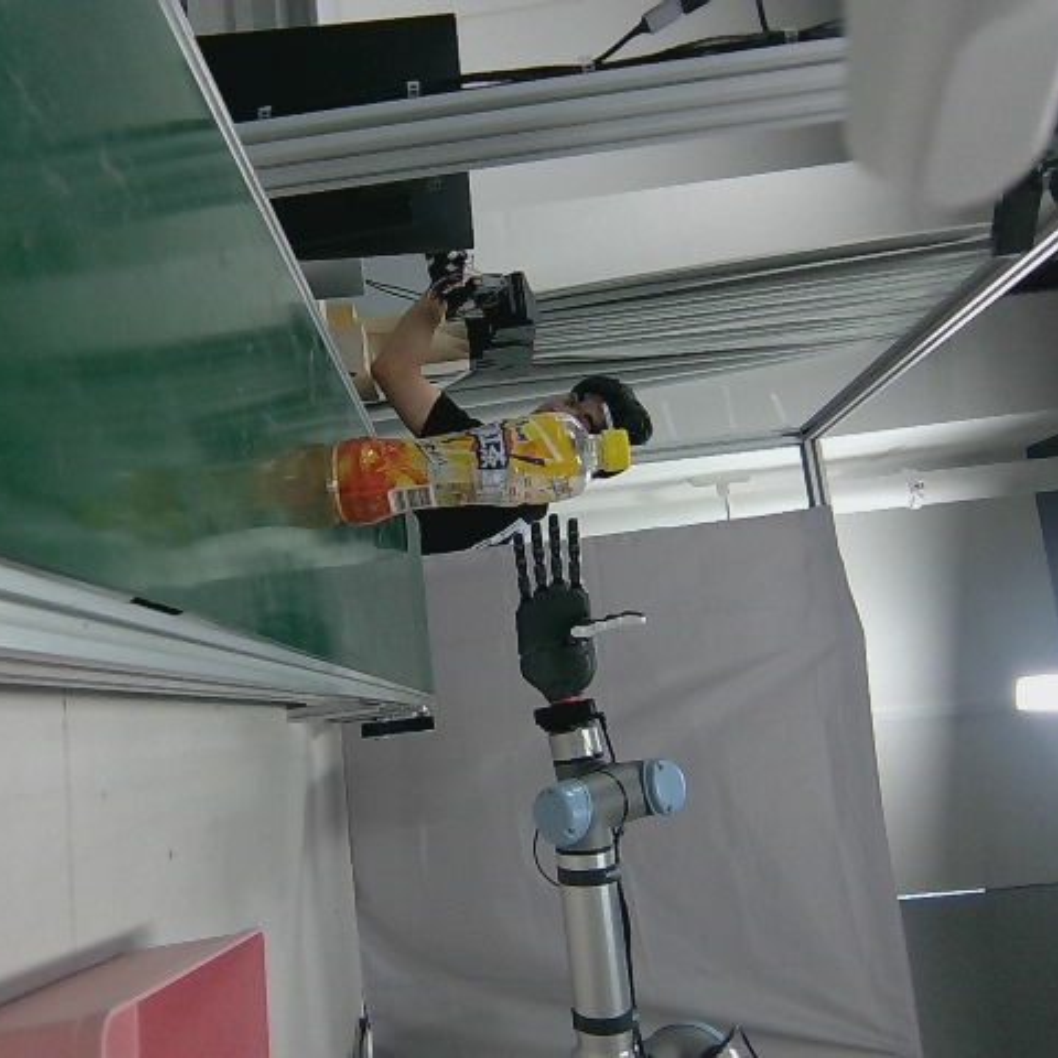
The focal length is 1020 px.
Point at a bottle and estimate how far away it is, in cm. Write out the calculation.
Position in the image: (541, 457)
Endpoints: (474, 428), (484, 502)
Size in pixels = sqrt((484 - 474)**2 + (502 - 428)**2) = 75 px
Real size ~ 5.8 cm
Distance = focal length * real size / size in pixels = 1020 * 5.8 / 75 = 78.9 cm
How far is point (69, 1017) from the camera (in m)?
0.508
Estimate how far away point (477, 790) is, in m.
1.798
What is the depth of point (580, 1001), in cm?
129.2
